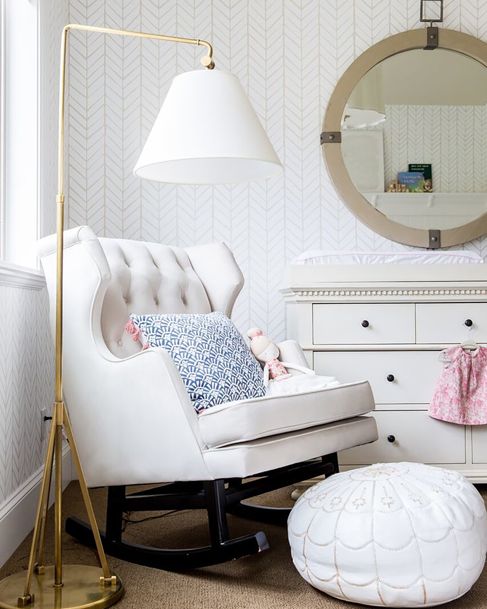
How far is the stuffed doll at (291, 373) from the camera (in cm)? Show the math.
Endpoints: (249, 330), (334, 387)
True span ≈ 34.8 cm
Span in pixels = √((334 - 249)² + (387 - 330)²) = 102 px
Focal length ≈ 690 px
Distance from the camera = focal length × true span / span in pixels = 690 × 34.8 / 102 = 235.4 cm
